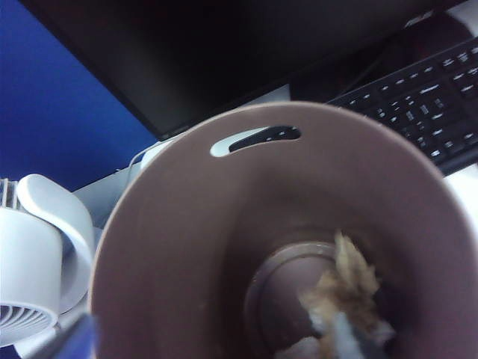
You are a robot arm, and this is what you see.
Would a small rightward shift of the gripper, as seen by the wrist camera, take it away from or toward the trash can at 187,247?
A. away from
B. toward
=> A
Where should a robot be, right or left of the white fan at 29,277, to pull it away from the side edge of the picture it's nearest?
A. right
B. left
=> A
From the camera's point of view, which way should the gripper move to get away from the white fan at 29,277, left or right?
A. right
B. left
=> A
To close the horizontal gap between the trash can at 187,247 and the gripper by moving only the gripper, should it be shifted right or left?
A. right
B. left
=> B
